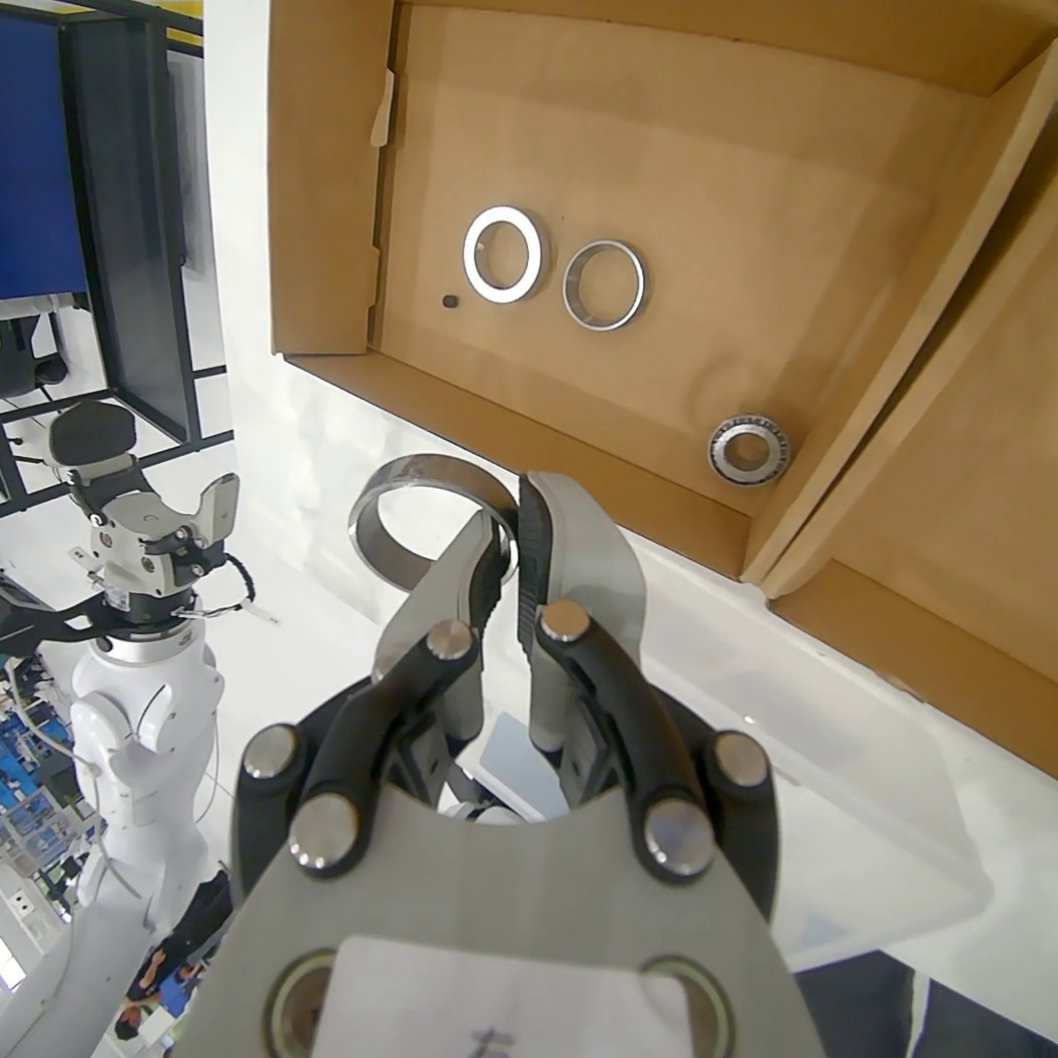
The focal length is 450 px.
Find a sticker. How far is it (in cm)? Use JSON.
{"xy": [407, 1001], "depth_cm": 4.4}
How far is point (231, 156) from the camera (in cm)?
35.0
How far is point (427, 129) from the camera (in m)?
0.260
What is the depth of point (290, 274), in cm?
28.3
